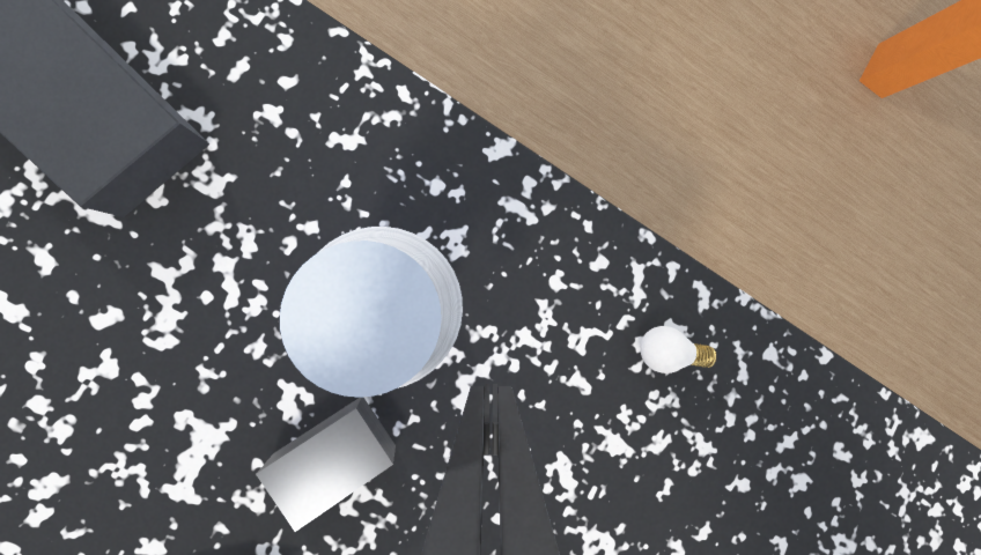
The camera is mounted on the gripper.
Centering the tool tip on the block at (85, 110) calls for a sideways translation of 6.6 inches left.
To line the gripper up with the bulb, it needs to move 3.7 inches right.
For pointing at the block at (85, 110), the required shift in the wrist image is up.
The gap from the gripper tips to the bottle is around 2.6 inches.
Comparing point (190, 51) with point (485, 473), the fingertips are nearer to point (485, 473).
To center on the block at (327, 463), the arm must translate left.
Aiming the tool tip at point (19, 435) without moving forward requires 8.4 inches left and 1.9 inches down.
